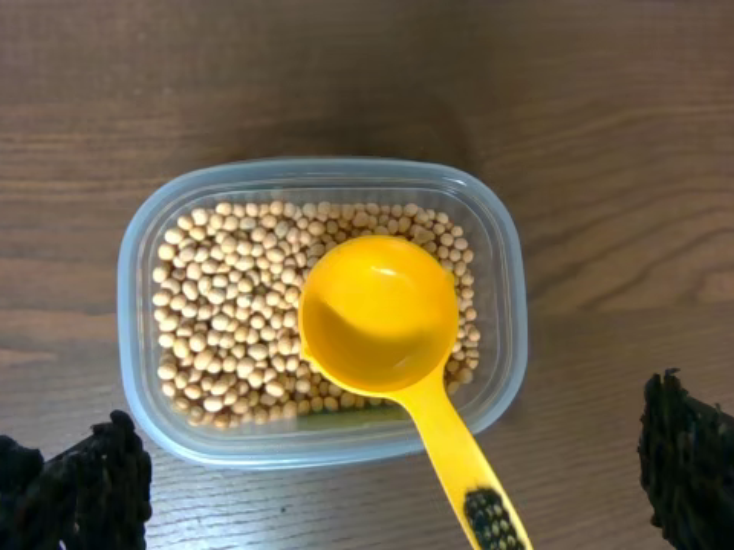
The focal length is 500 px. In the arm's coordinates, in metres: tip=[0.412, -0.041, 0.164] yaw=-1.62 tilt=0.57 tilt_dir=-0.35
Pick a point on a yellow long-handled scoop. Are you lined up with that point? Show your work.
Yellow long-handled scoop: pixel (378, 312)
Where the gripper would land: (324, 382)
Offset right in the picture ≈ 0.021 m
Offset up in the picture ≈ 0.030 m
Picture right, in the arm's axes = (cos(yaw), sin(yaw)) = (cos(-1.62), sin(-1.62)) = (-0.049, -0.999)
Picture up, in the arm's axes = (-sin(yaw), cos(yaw)) = (0.999, -0.049)
Move = offset right * picture right + offset up * picture up = 0.021 * (-0.049, -0.999) + 0.030 * (0.999, -0.049) = (0.029, -0.022) m
New position = tip + move = (0.412, -0.041) + (0.029, -0.022) = (0.441, -0.063) m
Distance to move = sqrt(0.029^2 + (-0.022)^2) = 0.036 m
Lined up (within 0.02 m)? 0.036 >= 0.02, so no
